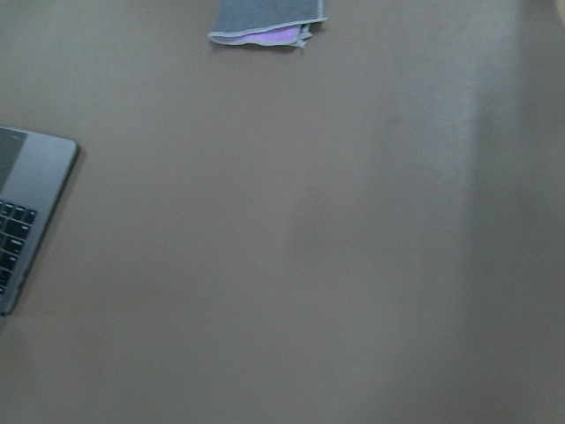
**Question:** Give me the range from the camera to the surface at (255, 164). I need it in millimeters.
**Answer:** The depth is 427 mm.

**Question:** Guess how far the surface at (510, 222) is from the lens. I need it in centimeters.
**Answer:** Approximately 31.8 cm.

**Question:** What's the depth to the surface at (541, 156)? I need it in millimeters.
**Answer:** I'd estimate 323 mm.

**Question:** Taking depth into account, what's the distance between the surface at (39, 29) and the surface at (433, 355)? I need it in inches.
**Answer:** They're about 27.5 in apart.

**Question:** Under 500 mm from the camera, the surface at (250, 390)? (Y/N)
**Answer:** Y

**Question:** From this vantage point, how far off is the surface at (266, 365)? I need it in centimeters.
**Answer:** The depth is 36.0 cm.

